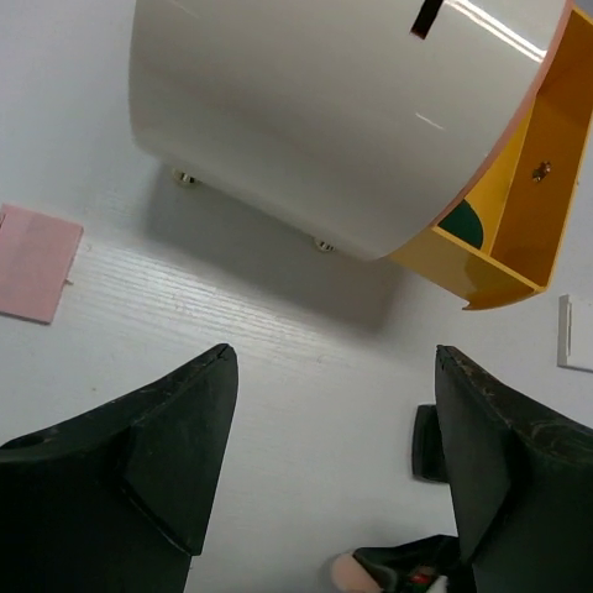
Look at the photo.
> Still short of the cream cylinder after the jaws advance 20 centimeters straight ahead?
no
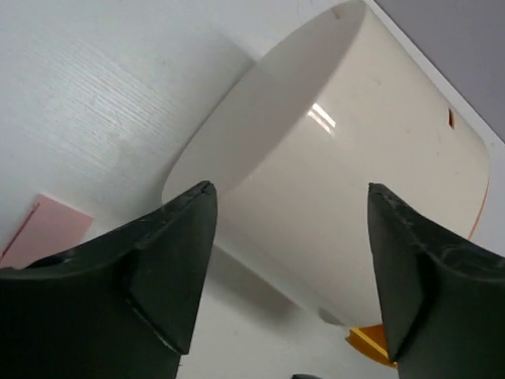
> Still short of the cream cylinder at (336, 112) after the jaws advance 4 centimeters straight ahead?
yes
